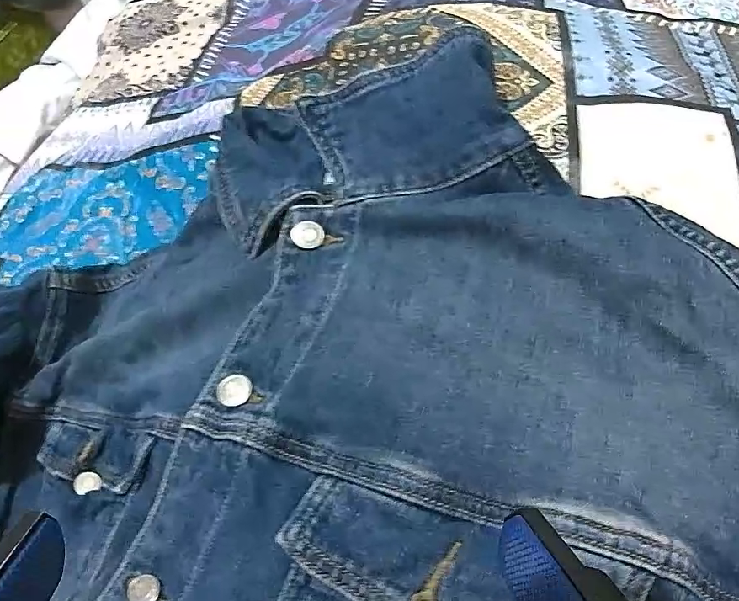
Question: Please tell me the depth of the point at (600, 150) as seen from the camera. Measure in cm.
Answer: about 26 cm

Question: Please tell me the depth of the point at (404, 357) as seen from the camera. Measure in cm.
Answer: about 22 cm

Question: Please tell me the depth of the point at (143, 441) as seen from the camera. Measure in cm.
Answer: about 25 cm

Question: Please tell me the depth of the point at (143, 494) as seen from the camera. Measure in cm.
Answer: about 22 cm

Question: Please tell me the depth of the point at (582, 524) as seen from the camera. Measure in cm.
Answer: about 15 cm

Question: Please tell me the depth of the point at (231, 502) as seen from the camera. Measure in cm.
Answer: about 20 cm

